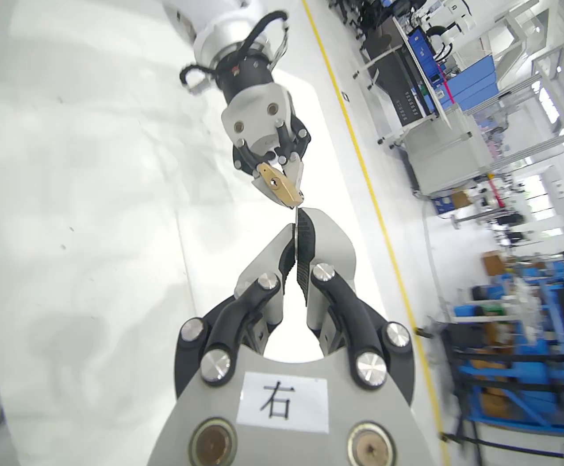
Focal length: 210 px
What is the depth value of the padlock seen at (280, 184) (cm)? 19.5 centimeters.
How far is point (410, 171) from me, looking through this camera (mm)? 3136 millimeters.
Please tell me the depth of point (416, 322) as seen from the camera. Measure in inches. 78.2 inches.
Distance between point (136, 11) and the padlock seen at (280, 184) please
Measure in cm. 45.4 centimeters.
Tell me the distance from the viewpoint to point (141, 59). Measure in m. 0.312 meters.
